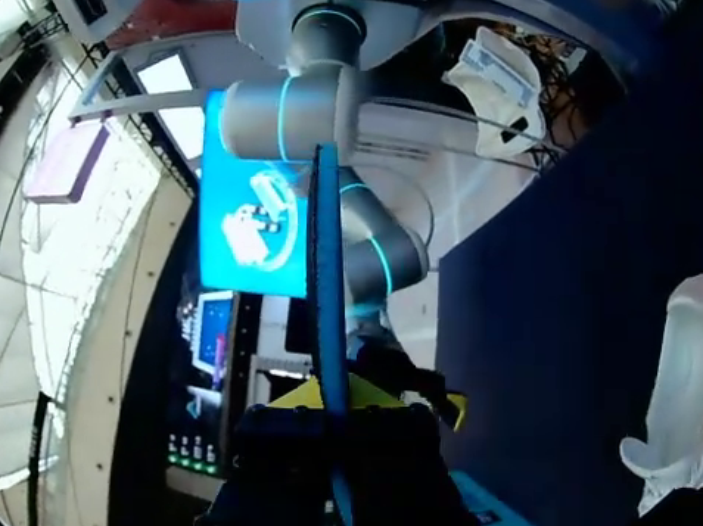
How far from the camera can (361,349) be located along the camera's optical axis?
336 millimetres

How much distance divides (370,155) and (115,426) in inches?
283.84

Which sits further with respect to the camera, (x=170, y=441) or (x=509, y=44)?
(x=170, y=441)

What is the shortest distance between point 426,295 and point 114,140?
524.6cm

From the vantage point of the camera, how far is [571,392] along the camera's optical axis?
1.212 ft

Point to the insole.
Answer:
(323,264)

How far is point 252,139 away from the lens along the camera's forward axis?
354 millimetres

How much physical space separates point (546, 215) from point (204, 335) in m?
6.688

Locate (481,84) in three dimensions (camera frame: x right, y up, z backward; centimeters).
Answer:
(64.2, 86.4, -124.9)

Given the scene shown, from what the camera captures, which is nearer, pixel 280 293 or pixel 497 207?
pixel 280 293

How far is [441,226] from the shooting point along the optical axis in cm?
325.8

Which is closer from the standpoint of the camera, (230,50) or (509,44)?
(509,44)

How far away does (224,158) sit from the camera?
1371 mm

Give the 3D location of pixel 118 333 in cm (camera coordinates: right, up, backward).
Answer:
(-474.5, -149.2, -496.9)

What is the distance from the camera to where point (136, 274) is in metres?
5.249

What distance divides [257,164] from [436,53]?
1364 millimetres

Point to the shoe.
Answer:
(691,382)

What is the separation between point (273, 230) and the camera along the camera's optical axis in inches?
58.88

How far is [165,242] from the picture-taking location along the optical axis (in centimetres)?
563.5
